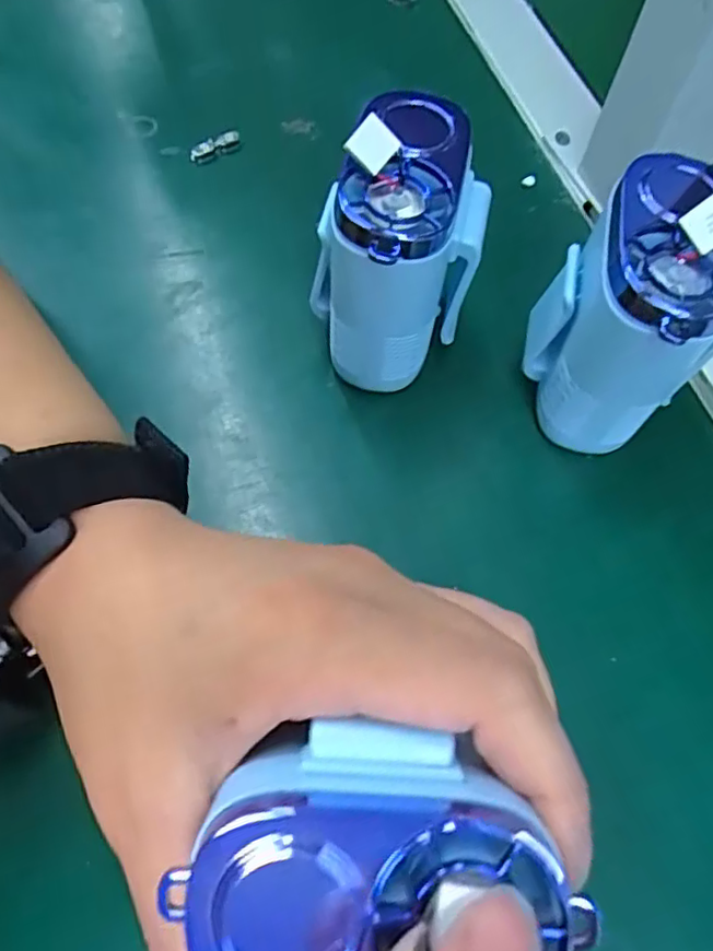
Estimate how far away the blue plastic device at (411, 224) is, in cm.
23.0
